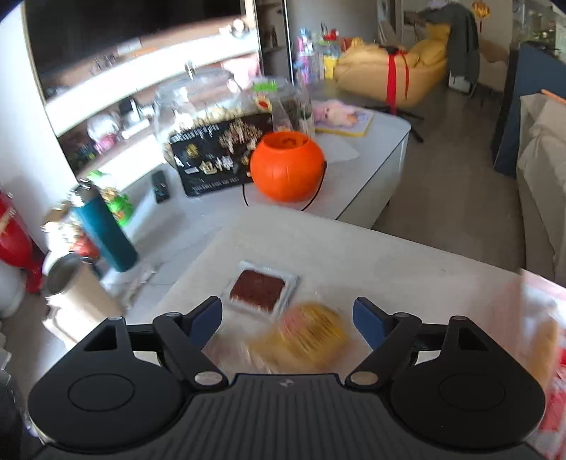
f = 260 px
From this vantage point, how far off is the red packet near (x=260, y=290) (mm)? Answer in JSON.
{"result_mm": 262}

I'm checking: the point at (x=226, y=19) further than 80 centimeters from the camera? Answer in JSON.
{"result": true}

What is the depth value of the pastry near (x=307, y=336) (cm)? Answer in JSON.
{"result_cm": 19.0}

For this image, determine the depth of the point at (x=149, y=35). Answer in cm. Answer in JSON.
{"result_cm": 114.7}

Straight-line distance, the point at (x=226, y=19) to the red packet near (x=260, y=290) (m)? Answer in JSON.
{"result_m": 2.134}

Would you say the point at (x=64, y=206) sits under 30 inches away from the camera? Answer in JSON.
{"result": true}

